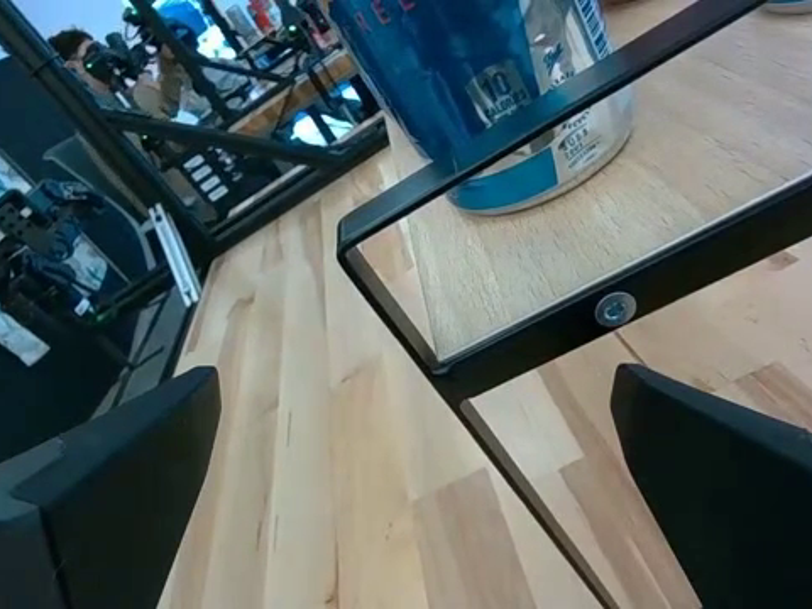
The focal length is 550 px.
Q: Tell me whether the blue can at pixel (462,58) is above or below the gripper axis in the wrist view, and how far.
Options: up 7.1 centimetres | down 7.1 centimetres
A: up 7.1 centimetres
Q: How far forward of the tool tip is the blue can at pixel (462,58), along the tool axis?
Options: 5.7 centimetres | 13.7 centimetres | 8.8 centimetres
A: 13.7 centimetres
Q: Checking alignment with the blue can at pixel (462,58): does the arm go left or right?
Options: right | left
A: right
